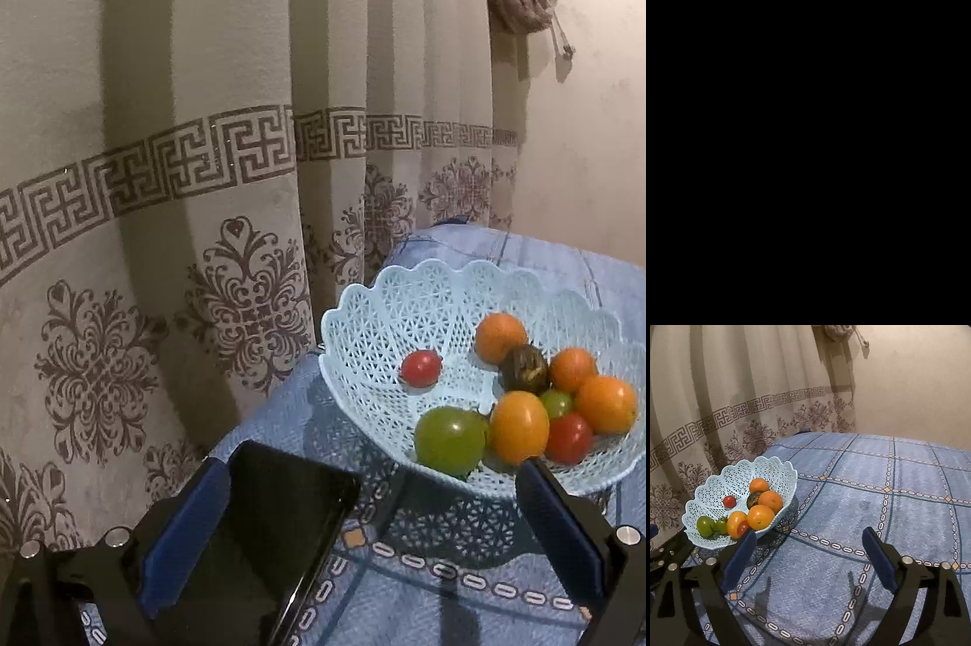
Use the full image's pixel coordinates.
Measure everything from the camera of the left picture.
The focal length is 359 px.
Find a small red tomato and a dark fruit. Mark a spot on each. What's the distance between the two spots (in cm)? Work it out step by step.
Small red tomato: pixel (420, 368), depth ≈ 23.4 cm
Dark fruit: pixel (525, 368), depth ≈ 21.7 cm
Gap across the image ≈ 6.7 cm
Depth gap = 23.4 - 21.7 = 1.7 cm
Distance = √(gap across the image² + depth gap²) = √(6.7² + 1.7²) = 6.9 cm
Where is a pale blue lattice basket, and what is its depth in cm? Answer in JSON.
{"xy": [373, 306], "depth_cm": 25.5}
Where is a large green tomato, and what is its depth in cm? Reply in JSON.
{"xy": [449, 439], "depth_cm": 15.4}
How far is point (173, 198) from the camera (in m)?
0.190
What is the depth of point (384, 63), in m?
0.330
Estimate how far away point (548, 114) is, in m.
0.815
